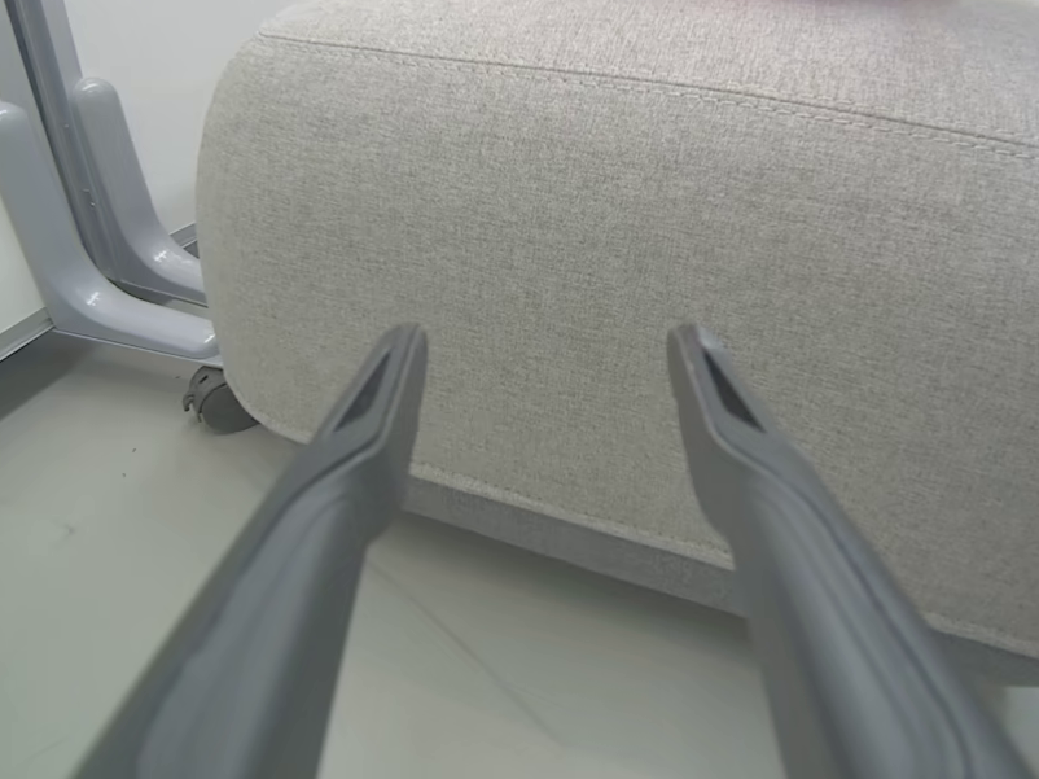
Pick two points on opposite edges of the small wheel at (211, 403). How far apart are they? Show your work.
True span ≈ 5.6 cm
Edge pixels: (192, 376), (233, 433)
Span in the image = √((233 − 192)² + (433 − 376)²) = 70 px
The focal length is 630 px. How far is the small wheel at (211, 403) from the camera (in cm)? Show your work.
Depth = focal length × true span / span in the image = 630 × 5.6 / 70 = 50.4 cm
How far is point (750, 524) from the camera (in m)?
0.071
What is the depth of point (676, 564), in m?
0.333
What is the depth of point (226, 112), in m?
0.300
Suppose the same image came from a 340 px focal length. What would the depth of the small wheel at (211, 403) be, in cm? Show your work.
Depth = focal length × true span / span in the image = 340 × 5.6 / 70 = 27.2 cm
